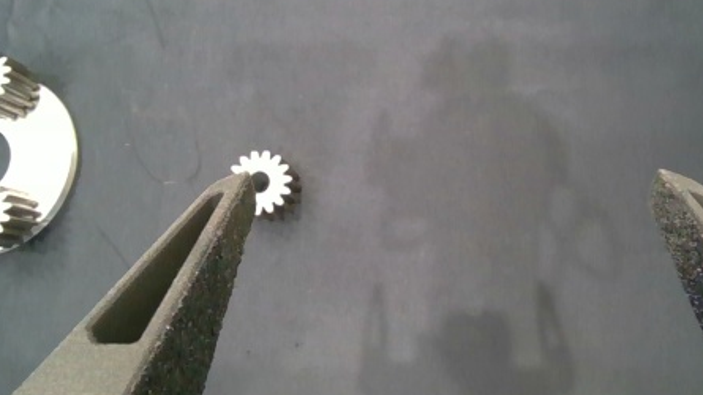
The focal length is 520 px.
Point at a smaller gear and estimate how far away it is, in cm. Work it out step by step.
Position in the image: (277, 180)
Endpoints: (253, 152), (284, 210)
Size in the image = √((284 − 253)² + (210 − 152)²) = 66 px
True size ≈ 4.4 cm
Distance = focal length × true size / size in the image = 520 × 4.4 / 66 = 34.7 cm
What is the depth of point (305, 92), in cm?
36.4
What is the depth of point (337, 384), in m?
0.328
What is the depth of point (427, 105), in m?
0.355
